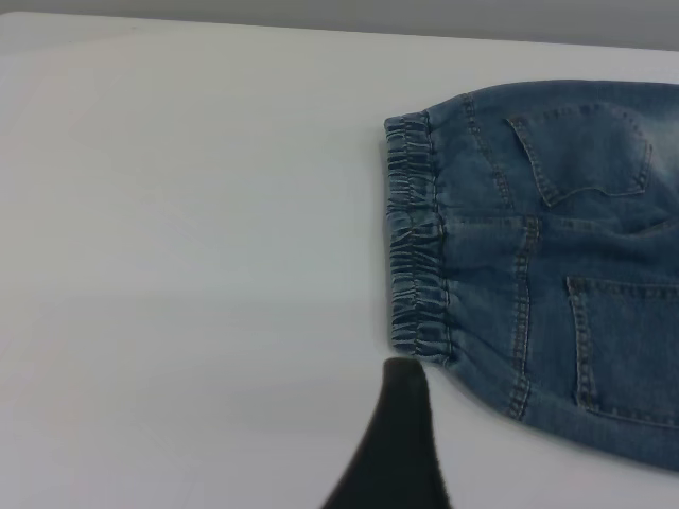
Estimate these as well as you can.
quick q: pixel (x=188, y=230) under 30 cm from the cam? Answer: no
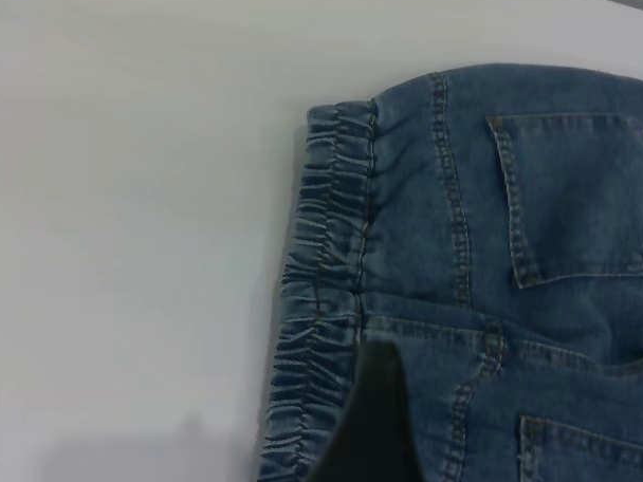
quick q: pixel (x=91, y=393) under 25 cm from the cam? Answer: no
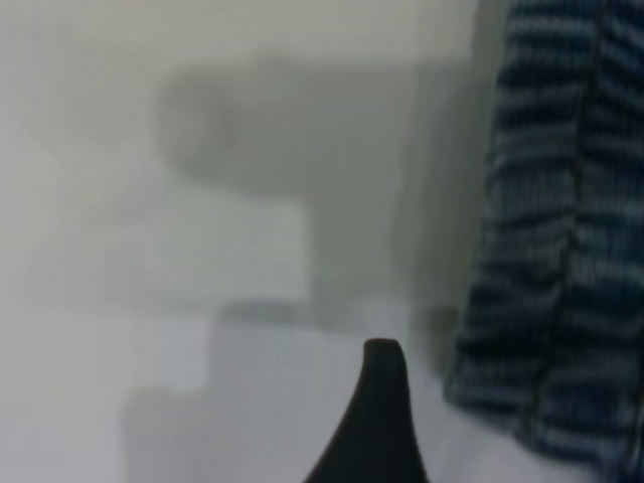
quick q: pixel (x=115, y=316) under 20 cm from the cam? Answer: yes
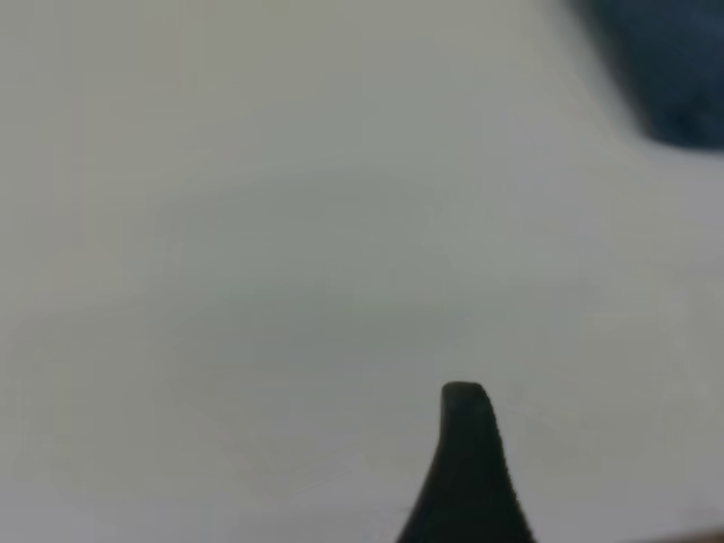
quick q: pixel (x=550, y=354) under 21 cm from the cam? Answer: no
